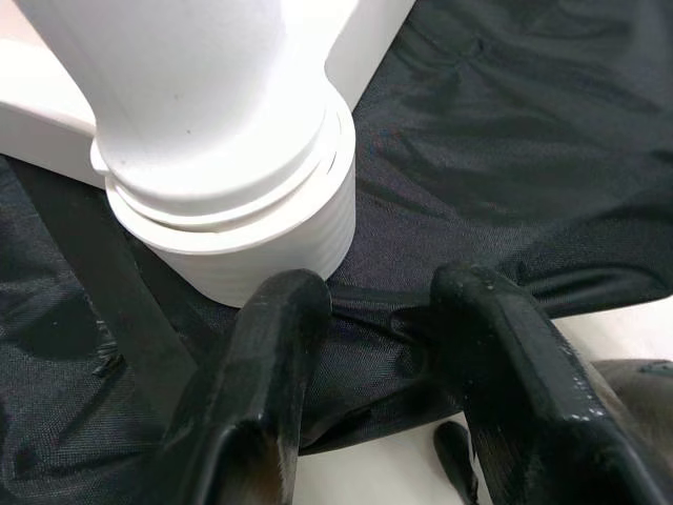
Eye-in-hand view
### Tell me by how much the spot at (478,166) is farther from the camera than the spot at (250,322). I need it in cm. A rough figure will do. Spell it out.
Seven centimetres.

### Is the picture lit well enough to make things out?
Yes, bright and mostly clear

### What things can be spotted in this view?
White cylindrical fitting, black fabric, black strap, gripper fingers

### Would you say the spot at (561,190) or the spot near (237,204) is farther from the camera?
The spot at (561,190).

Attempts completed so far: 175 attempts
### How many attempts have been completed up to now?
So far, 175 attempts have been completed.

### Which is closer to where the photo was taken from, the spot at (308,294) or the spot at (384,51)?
The spot at (308,294).

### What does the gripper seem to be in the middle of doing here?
Handling black fabric near a white fitting

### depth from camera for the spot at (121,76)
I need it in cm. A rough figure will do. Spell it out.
Six centimetres.

